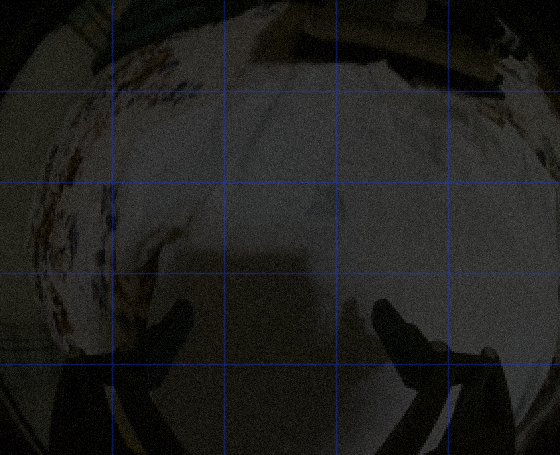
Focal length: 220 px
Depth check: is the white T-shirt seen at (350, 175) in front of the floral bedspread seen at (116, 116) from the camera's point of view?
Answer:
yep
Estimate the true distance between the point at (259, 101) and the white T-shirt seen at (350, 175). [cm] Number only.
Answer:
12.4
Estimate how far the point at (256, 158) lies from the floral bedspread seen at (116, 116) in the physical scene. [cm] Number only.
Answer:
33.9
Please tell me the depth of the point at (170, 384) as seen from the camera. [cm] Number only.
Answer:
14.3
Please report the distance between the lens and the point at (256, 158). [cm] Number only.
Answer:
17.1
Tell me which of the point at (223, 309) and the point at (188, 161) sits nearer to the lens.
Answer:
point at (223, 309)
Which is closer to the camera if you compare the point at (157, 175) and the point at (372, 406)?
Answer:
point at (372, 406)
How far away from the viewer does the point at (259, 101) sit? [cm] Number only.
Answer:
18.9
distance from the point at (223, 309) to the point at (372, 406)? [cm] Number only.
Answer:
13.7
